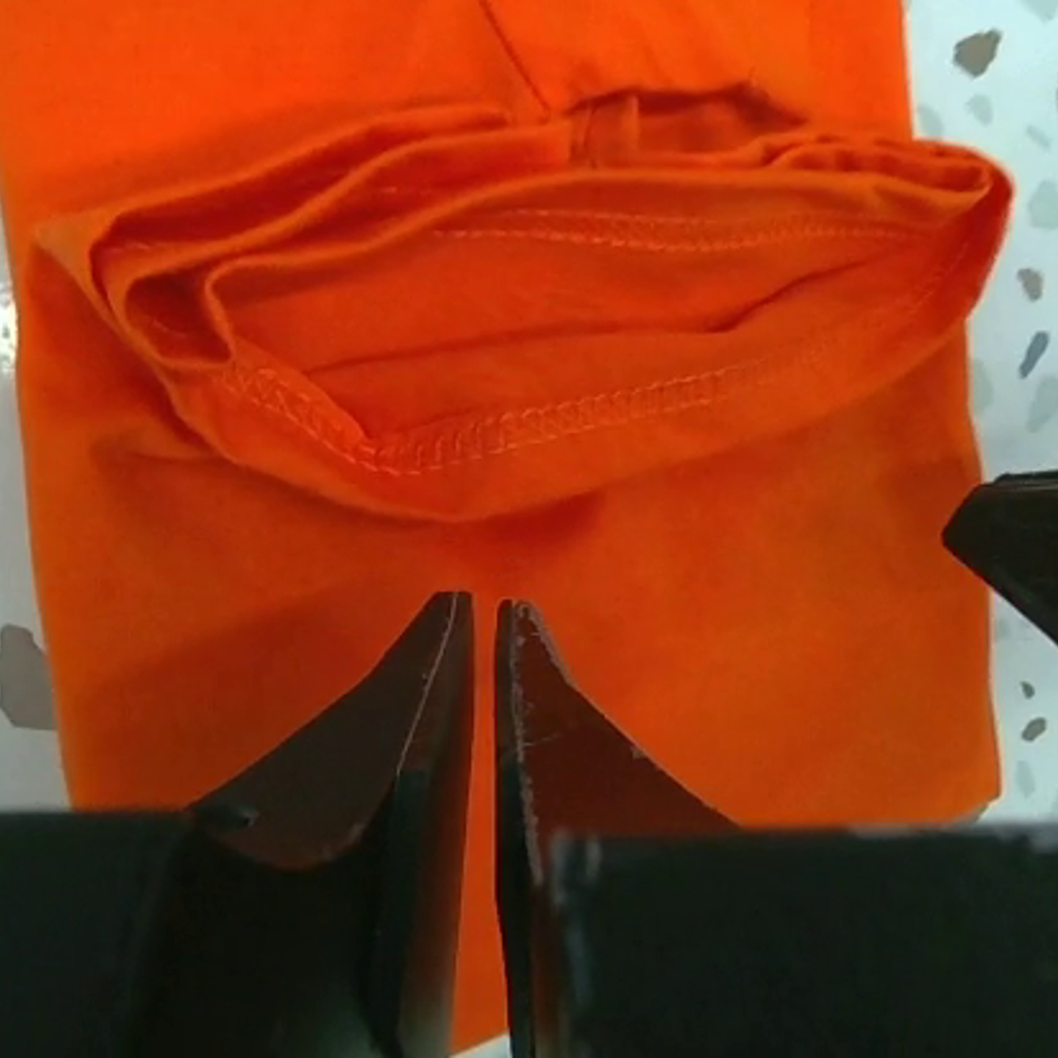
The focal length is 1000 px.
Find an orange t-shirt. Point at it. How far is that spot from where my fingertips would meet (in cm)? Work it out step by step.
Where the fingertips would meet: at (483, 617), depth ≈ 14.8 cm
Orange t-shirt: at (485, 226), depth ≈ 18.0 cm
Ahead = object depth - fingertip depth = 18.0 - 14.8 = 3.2 cm
Right of the fingertips ≈ -0.1 cm
Down from the fingertips ≈ -6.5 cm
Straight-line distance = √(ahead² + right² + down²) = √(3.2² + (-0.1)² + (-6.5)²) = 7.2 cm
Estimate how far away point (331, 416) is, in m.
0.167
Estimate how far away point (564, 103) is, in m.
0.192
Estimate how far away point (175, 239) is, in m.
0.156
